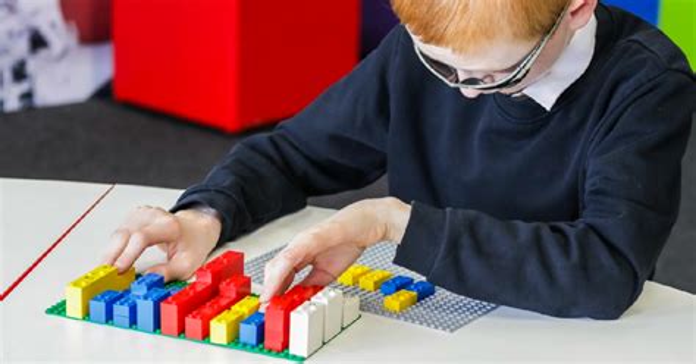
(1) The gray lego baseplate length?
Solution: 0.23 metres
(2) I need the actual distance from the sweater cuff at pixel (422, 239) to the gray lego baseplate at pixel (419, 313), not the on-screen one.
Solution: 0.07 metres
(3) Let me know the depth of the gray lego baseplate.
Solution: 1.70 metres
